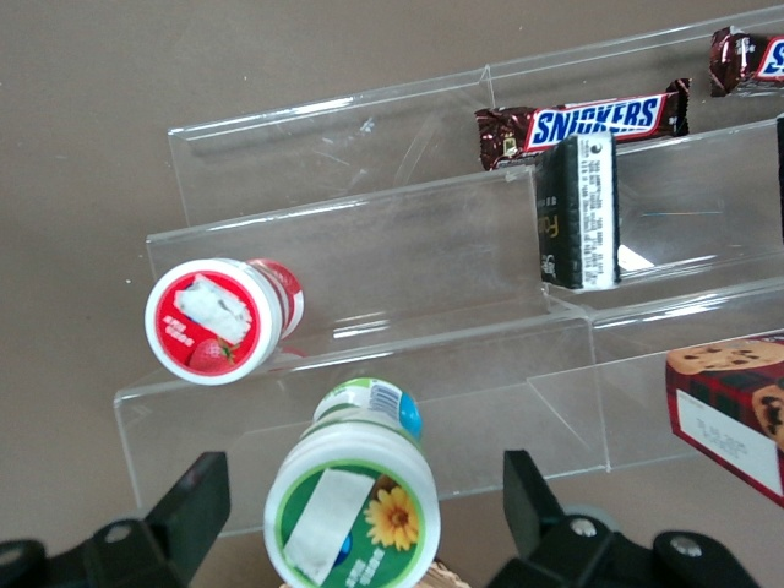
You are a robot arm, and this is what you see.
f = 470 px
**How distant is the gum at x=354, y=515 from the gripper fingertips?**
About 0.7in.

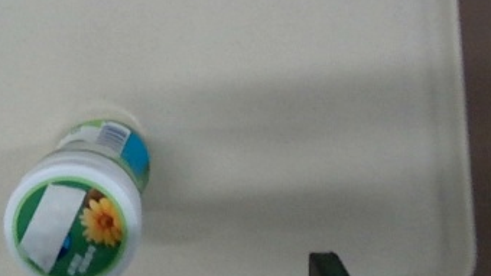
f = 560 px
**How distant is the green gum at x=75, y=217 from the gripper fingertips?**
About 3.0in.

